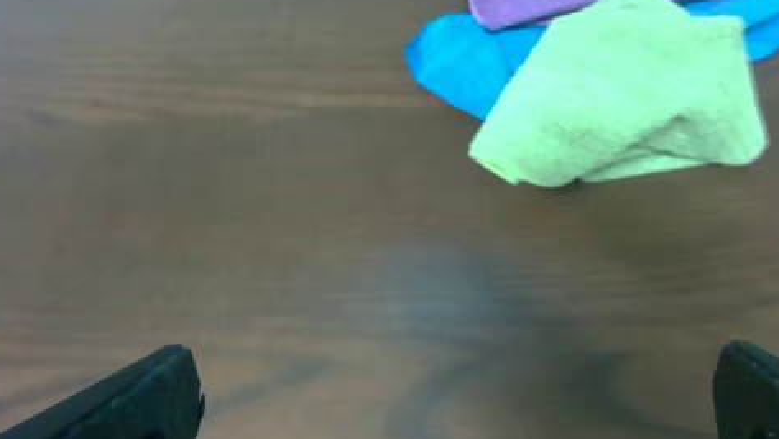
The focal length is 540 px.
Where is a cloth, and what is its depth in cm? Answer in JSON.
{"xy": [626, 102], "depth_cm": 28.6}
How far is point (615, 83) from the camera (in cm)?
28.8
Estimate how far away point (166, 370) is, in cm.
8.6
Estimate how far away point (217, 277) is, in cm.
30.8
